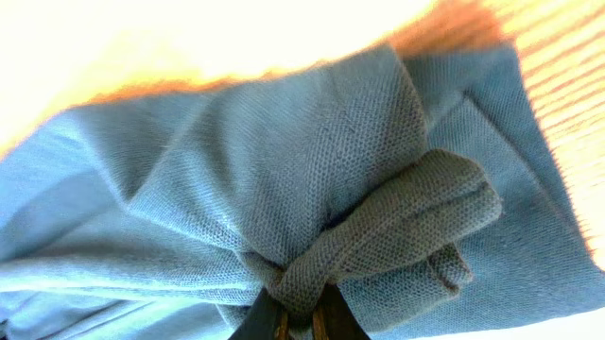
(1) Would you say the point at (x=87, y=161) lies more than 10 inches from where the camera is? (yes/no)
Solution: No
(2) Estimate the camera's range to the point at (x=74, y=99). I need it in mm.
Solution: 172 millimetres
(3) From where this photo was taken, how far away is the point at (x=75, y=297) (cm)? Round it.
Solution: 25 centimetres
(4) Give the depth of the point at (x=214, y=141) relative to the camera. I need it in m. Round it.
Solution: 0.13 metres
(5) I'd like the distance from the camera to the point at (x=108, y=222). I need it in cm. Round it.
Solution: 19 centimetres
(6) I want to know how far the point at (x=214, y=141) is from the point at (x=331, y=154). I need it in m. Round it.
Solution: 0.06 metres
